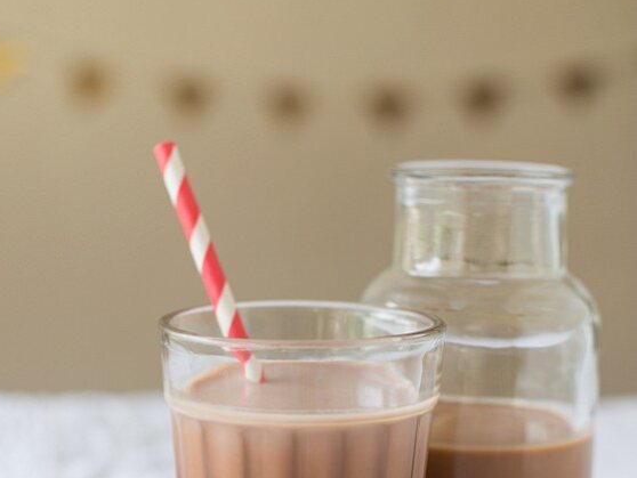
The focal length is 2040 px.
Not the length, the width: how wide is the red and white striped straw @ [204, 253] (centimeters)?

0.7 centimeters

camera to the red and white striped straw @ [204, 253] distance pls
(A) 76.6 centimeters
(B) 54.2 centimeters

(B)

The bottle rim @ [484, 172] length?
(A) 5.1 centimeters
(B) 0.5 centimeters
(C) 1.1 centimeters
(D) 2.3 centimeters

(A)

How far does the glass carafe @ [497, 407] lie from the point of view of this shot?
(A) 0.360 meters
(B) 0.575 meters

(B)

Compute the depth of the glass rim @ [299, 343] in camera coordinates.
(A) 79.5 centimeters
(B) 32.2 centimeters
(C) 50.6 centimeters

(C)

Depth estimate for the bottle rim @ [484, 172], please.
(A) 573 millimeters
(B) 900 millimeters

(A)

